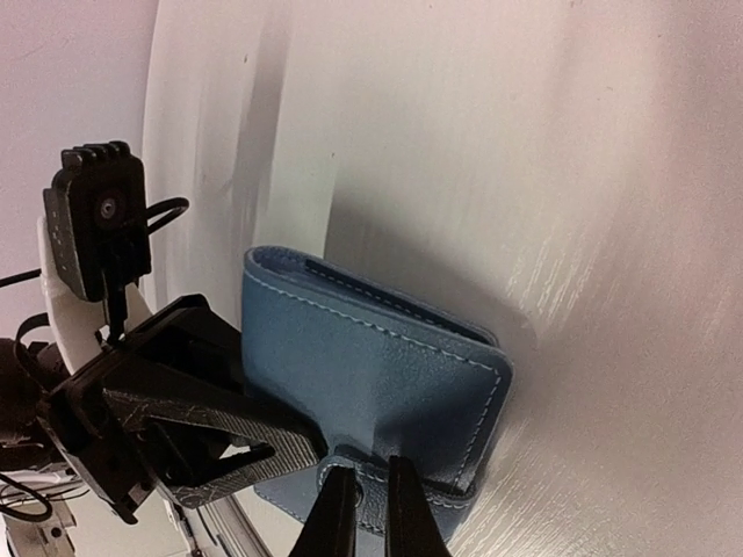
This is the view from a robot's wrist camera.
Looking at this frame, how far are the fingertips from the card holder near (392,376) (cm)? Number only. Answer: 3.1
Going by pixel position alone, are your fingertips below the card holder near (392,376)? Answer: yes
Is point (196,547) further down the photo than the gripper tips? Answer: yes
